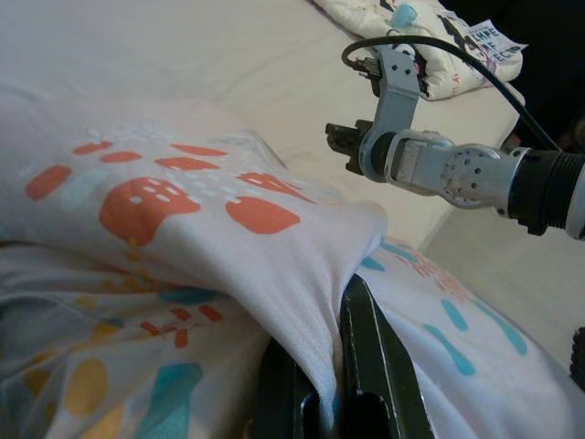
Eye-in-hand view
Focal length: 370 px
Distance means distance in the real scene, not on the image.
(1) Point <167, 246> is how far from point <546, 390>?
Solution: 148 mm
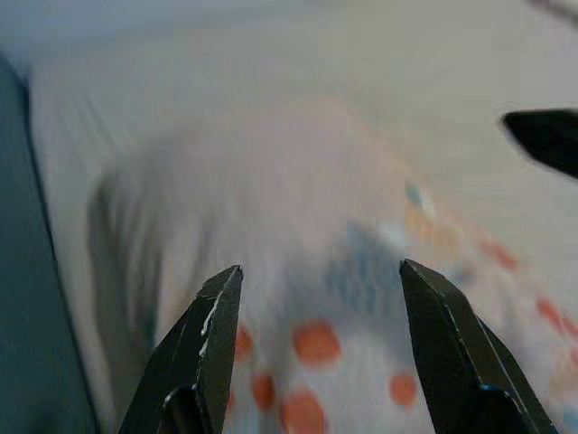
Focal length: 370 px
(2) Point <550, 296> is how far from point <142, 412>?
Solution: 295 mm
